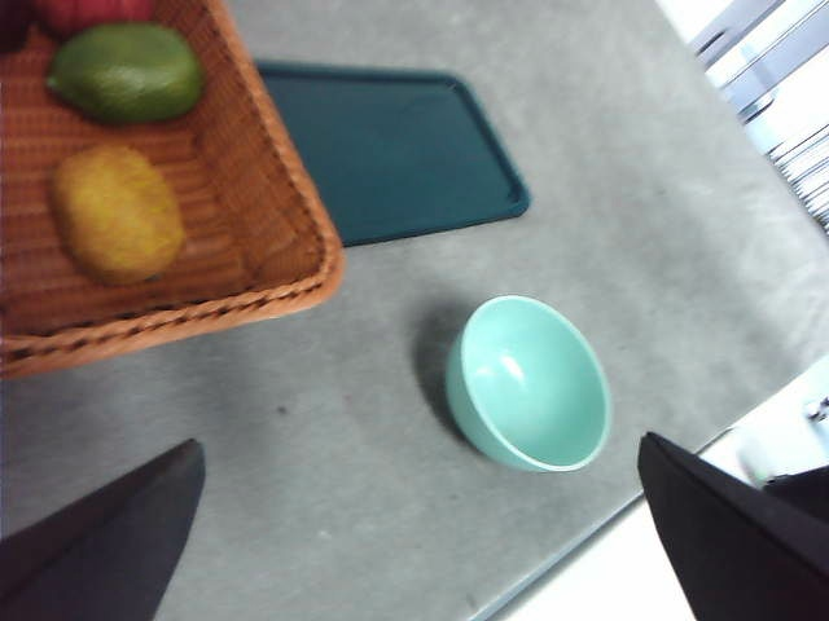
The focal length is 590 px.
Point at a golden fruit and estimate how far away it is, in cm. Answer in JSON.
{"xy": [118, 214], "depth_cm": 29.2}
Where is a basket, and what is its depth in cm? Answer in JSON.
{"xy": [290, 194], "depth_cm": 34.2}
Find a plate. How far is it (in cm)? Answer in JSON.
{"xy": [384, 149], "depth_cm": 48.3}
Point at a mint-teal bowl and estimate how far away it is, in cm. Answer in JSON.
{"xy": [533, 383], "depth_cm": 43.8}
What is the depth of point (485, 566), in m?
0.366
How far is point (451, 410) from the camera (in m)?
0.384
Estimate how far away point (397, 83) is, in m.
0.529
